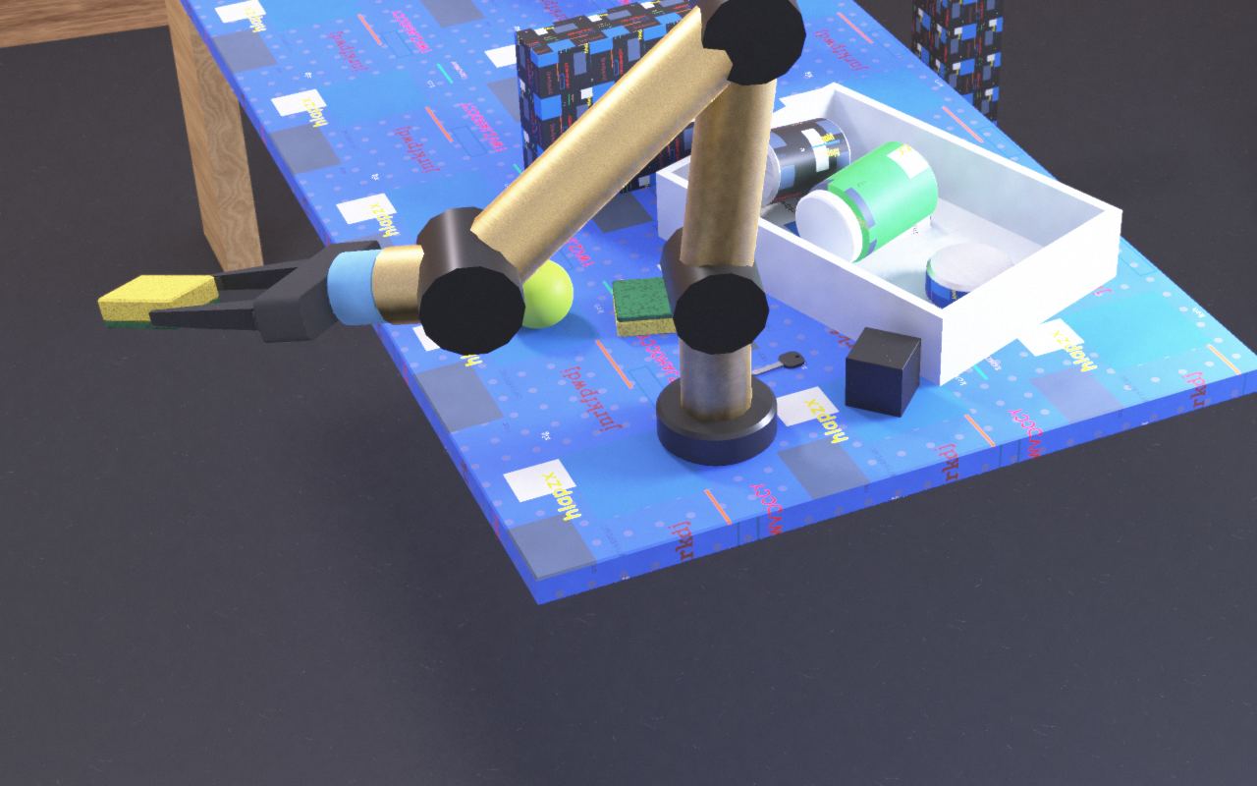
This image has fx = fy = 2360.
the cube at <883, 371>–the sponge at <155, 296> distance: 0.6 m
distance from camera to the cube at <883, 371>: 2.1 m
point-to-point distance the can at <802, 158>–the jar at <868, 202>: 0.1 m
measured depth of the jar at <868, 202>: 2.3 m
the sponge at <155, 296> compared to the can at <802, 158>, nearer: the sponge
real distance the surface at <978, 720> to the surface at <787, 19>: 1.4 m
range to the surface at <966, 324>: 2.2 m
